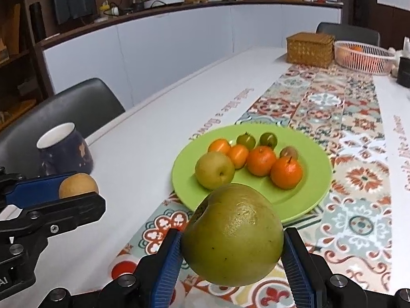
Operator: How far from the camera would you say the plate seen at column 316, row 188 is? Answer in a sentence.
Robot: The plate seen at column 316, row 188 has a depth from the camera of 293 millimeters.
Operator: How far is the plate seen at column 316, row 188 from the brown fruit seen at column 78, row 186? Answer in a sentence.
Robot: distance from the plate seen at column 316, row 188 to the brown fruit seen at column 78, row 186 is roughly 258 millimeters
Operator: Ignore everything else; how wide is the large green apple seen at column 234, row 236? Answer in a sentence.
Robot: Edge to edge, the large green apple seen at column 234, row 236 spans 44 millimeters.
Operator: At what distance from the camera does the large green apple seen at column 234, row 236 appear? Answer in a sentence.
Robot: The large green apple seen at column 234, row 236 is at a depth of 94 millimeters.
